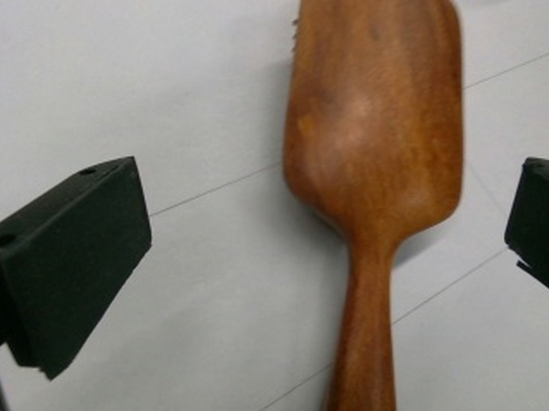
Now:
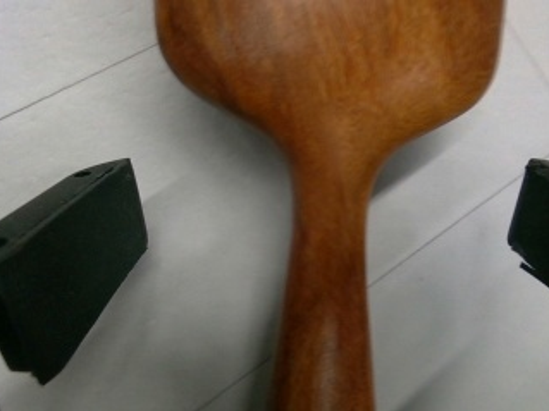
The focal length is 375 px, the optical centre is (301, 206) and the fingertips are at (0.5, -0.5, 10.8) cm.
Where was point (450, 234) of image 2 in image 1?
[439, 297]
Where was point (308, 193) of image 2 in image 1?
[360, 258]
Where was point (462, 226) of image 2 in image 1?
[447, 292]
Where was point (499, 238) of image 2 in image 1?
[473, 302]
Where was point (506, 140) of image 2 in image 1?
[474, 237]
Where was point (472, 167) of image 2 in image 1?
[453, 255]
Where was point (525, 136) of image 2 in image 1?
[486, 237]
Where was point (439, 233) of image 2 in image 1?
[432, 295]
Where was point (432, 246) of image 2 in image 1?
[429, 304]
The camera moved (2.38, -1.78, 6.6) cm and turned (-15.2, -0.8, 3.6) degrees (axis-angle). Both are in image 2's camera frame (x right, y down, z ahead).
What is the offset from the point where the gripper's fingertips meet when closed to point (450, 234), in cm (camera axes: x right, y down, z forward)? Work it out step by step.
In image 1: (439, 297)
Lens distortion: small
Without the rotation = (439, 297) rotated by (15.2, 0.8, -3.6) degrees = (444, 187)
Disparity in y = 187 - 234 = -47 px
Pixels from centre = 187 - 206 = -19 px
Depth = (focal length * move down - pixels from centre * move ahead) / disparity = (375 * (-1.78) - (-19) * 6.6) / (-47) = (-667.5 - (-125.4)) / (-47) = -542.1 / (-47) = 11.5 cm
Right of the camera = (x - centre x) * depth / focal length = (450 - 301) * 11.5 / 375 = 4.6 cm
Down from the camera = (y - centre y) * depth / focal length = (234 - 206) * 11.5 / 375 = 0.9 cm
Offset = (right, down, depth) - fingertips = (4.6, 0.9, 11.5) - (0.5, -0.5, 10.8) = (4.1, 1.4, 0.7) cm
Between the fingers? maybe
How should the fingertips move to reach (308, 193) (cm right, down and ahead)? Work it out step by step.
In image 1: (360, 258)
Lens distortion: small
Without the rotation = (360, 258) rotated by (15.2, 0.8, -3.6) degrees = (365, 154)
Disparity in x = 365 - 308 = 57 px
Pixels from centre = 365 - 301 = 64 px
Depth = (focal length * move right - pixels from centre * move ahead) / disparity = (375 * 2.38 - 64 * 6.6) / 57 = (892.5 - 422.4) / 57 = 470.1 / 57 = 8.2 cm
Right of the camera = (x - centre x) * depth / focal length = (308 - 301) * 8.2 / 375 = 0.2 cm
Down from the camera = (y - centre y) * depth / focal length = (193 - 206) * 8.2 / 375 = -0.3 cm
Offset = (right, down, depth) - fingertips = (0.2, -0.3, 8.2) - (0.5, -0.5, 10.8) = (-0.3, 0.2, -2.6) cm
Between the fingers? yes
